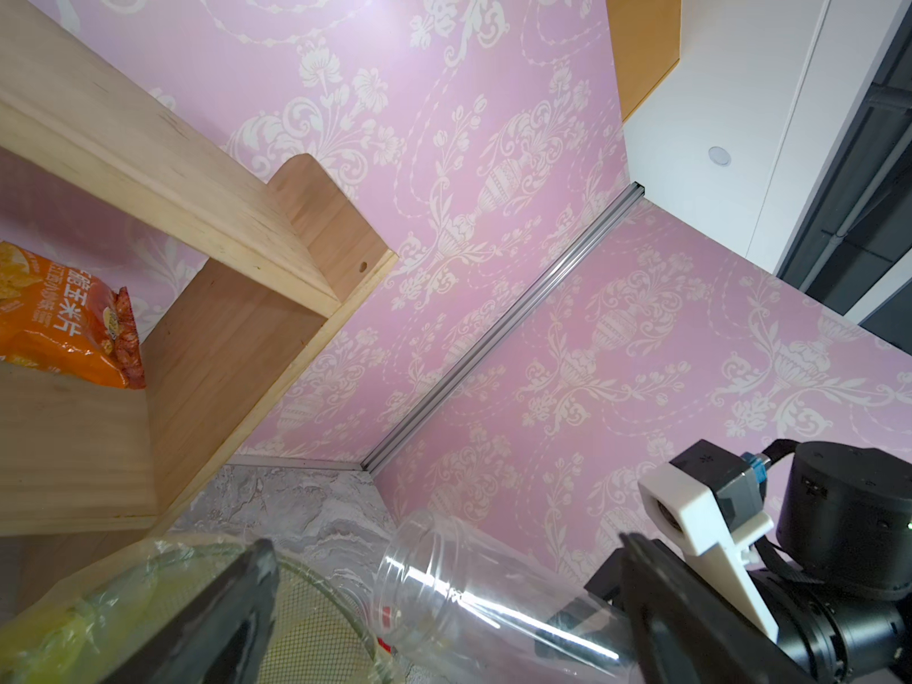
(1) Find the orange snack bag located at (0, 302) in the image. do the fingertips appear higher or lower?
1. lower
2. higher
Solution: 1
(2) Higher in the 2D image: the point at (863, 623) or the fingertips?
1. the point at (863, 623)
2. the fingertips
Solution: 2
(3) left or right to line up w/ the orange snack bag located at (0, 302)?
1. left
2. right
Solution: 1
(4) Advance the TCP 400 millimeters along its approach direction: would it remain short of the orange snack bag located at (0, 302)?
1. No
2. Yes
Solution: 1
